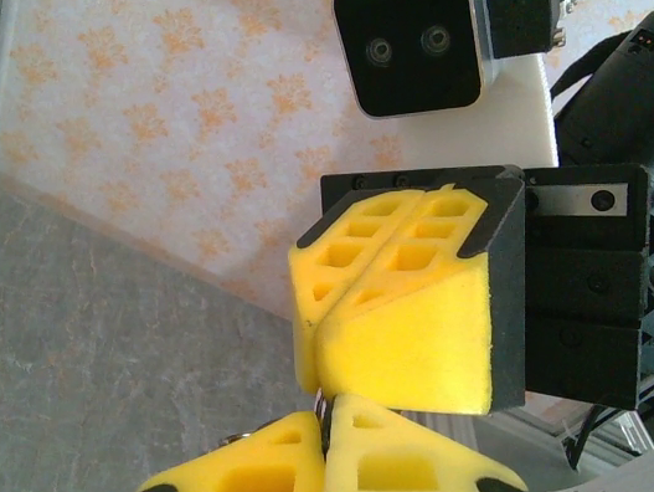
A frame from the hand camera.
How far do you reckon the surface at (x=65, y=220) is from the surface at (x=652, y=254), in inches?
25.5 inches
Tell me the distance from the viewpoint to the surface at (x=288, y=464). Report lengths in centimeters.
7.0 centimeters
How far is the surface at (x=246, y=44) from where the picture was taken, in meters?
0.555 meters
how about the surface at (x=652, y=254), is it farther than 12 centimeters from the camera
yes
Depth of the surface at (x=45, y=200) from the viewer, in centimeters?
69.0 centimeters
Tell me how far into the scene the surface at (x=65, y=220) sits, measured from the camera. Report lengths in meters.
0.638 meters
